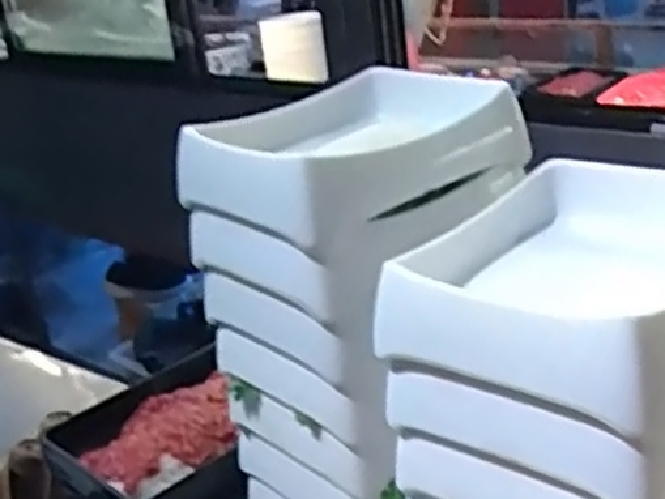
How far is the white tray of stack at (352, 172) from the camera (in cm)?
51.0
